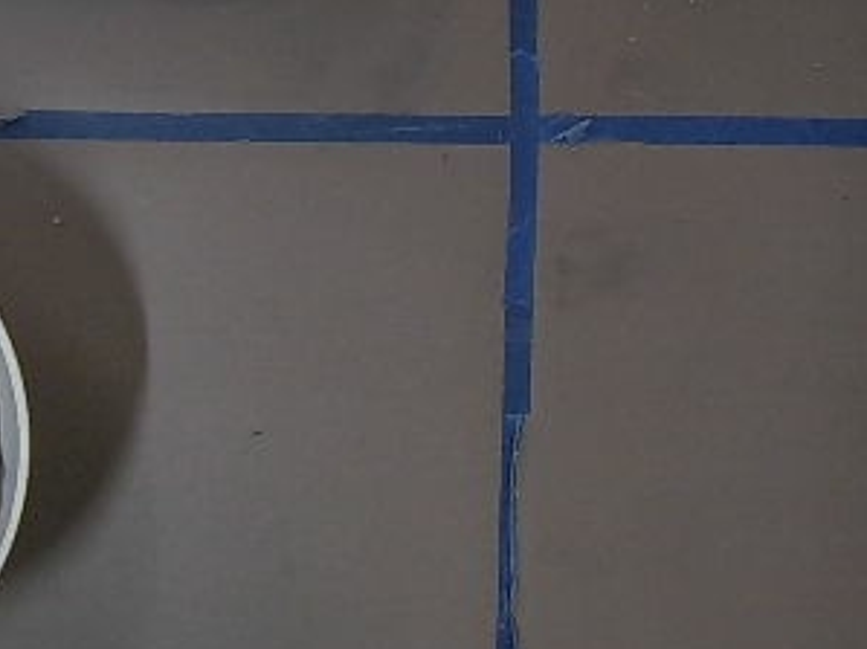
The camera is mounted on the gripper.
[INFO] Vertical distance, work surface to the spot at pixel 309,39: 0.000 m
